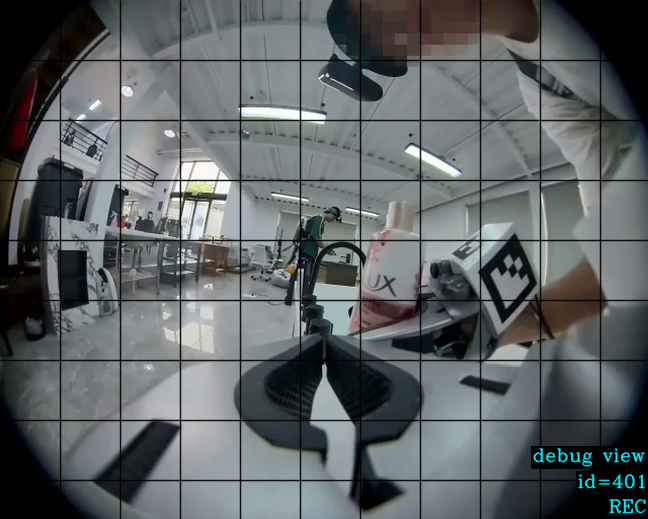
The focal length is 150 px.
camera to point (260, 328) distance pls ~161 centimeters.
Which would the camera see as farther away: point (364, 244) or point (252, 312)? Point (364, 244).
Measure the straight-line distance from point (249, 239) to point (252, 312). ~350 centimeters.
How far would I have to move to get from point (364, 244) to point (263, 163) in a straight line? ~397 centimeters.
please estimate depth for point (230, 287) ~290 centimeters.
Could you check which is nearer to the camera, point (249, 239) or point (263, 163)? Point (263, 163).
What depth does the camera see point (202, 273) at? ~344 centimeters.
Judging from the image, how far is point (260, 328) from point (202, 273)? ~316 centimeters.
